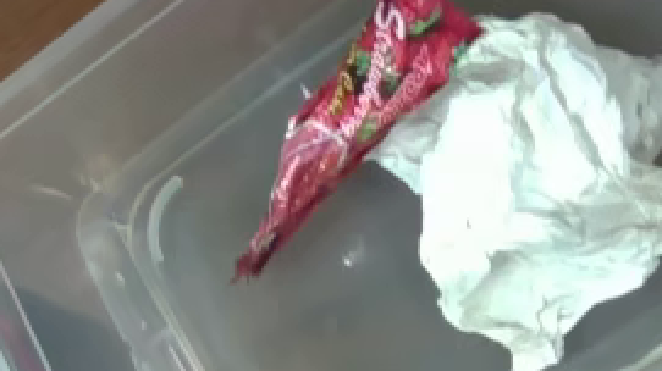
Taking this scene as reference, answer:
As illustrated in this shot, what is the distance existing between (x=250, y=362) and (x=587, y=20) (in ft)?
0.648

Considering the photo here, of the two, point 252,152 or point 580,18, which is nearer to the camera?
point 580,18

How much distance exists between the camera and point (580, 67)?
0.879 feet

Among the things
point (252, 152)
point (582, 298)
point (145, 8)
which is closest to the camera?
point (145, 8)

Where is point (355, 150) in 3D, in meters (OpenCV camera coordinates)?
(0.010, -0.013, 0.310)

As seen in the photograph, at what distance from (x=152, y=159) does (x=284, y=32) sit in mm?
80

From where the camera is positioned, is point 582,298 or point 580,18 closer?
point 582,298

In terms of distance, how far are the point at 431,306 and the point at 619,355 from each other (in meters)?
0.074

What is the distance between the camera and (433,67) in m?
0.293

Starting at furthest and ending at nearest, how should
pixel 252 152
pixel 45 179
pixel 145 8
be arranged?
pixel 252 152
pixel 45 179
pixel 145 8

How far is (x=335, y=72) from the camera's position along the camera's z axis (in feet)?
1.043

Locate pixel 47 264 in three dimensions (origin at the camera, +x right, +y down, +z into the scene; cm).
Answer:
(-10.5, 3.0, 29.9)

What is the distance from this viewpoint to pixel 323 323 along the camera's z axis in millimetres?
327

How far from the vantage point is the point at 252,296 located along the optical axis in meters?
0.337

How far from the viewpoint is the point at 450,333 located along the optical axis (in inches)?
12.27

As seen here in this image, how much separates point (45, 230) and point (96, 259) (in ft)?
0.148

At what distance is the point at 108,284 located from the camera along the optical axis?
0.349m

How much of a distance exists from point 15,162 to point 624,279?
224mm

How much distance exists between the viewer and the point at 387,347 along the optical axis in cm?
31.8

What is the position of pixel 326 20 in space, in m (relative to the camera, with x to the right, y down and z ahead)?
(-0.001, -0.069, 0.343)

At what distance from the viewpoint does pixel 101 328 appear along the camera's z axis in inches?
13.57

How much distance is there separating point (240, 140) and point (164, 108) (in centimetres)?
3.7

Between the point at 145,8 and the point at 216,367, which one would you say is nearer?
the point at 145,8
